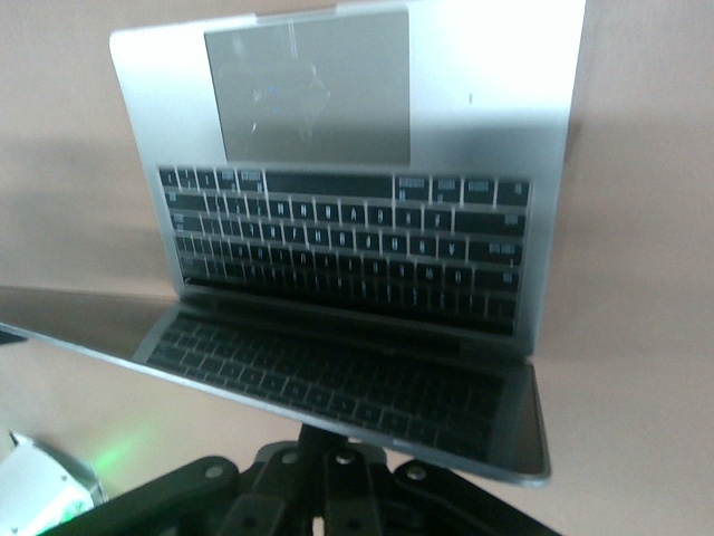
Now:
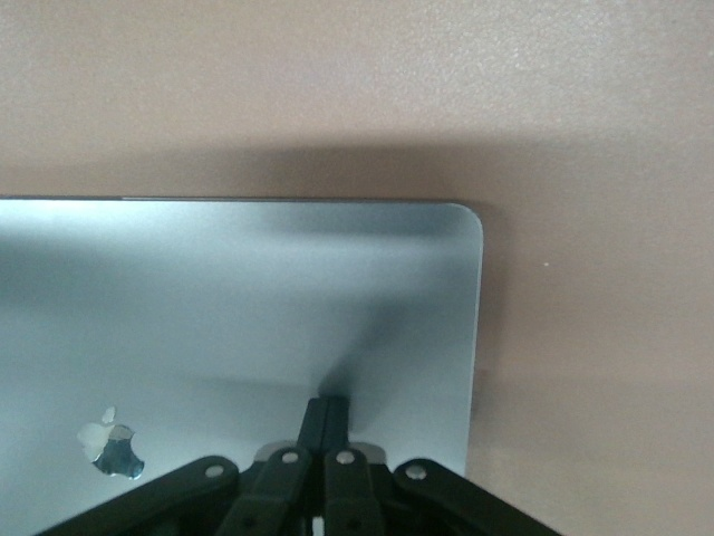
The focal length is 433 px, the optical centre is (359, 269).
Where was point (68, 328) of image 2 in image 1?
[290, 108]
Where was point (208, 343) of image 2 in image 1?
[384, 107]
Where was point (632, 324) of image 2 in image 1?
[692, 69]
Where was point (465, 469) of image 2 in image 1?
[556, 199]
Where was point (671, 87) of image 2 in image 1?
out of view
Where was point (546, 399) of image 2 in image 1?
[620, 138]
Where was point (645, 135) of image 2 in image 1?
out of view
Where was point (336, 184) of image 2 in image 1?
out of view
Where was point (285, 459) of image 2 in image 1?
on the gripper
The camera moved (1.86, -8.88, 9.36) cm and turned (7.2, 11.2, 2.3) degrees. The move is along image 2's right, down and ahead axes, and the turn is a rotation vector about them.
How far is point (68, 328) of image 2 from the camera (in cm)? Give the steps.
Same point in image 1: (290, 108)
Lens distortion: small
Without the rotation = (290, 108) rotated by (-7.2, -11.2, -2.3) degrees = (198, 166)
Shift in y = 166 - 328 = -162 px
Pixels from centre = 166 - 269 = -103 px
Depth = (focal length * move down - pixels from centre * move ahead) / shift = (433 * (-8.88) - (-103) * 9.36) / (-162) = (-3845.04 - (-964.08)) / (-162) = -2880.96 / (-162) = 17.8 cm
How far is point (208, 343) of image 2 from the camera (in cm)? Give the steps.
Same point in image 1: (384, 107)
Lens distortion: small
Without the rotation = (384, 107) rotated by (-7.2, -11.2, -2.3) degrees = (294, 166)
Shift in y = 166 - 343 = -177 px
Pixels from centre = 166 - 269 = -103 px
Depth = (focal length * move down - pixels from centre * move ahead) / shift = (433 * (-8.88) - (-103) * 9.36) / (-177) = (-3845.04 - (-964.08)) / (-177) = -2880.96 / (-177) = 16.3 cm
